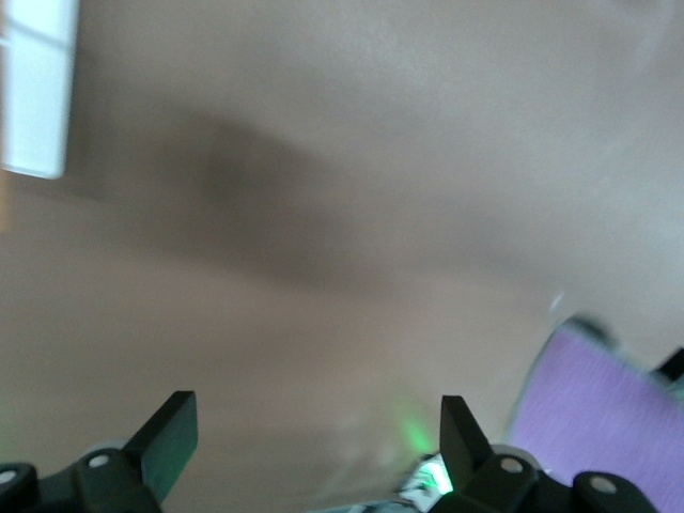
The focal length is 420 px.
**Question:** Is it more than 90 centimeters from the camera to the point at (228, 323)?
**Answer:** No

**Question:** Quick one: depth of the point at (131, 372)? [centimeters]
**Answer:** ~51.2 centimeters

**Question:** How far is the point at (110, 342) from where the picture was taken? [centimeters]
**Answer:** ~47.5 centimeters

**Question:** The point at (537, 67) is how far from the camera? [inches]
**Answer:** ~19.0 inches

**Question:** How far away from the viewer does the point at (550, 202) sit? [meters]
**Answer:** ~0.633 meters

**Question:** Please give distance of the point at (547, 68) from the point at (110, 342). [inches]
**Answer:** ~23.8 inches

